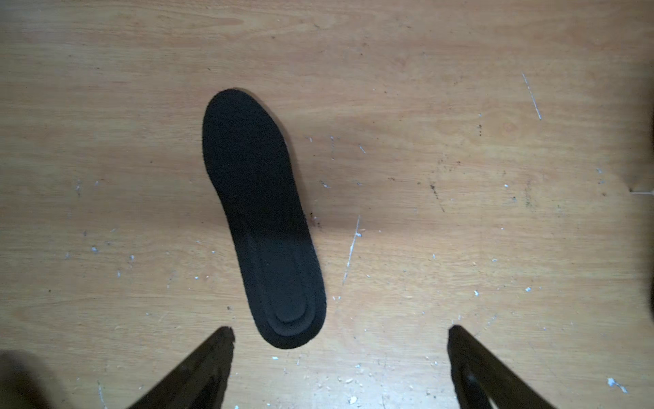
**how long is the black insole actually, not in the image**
roughly 9.5 inches

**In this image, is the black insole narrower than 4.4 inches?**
yes

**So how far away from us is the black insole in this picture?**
roughly 8.3 inches

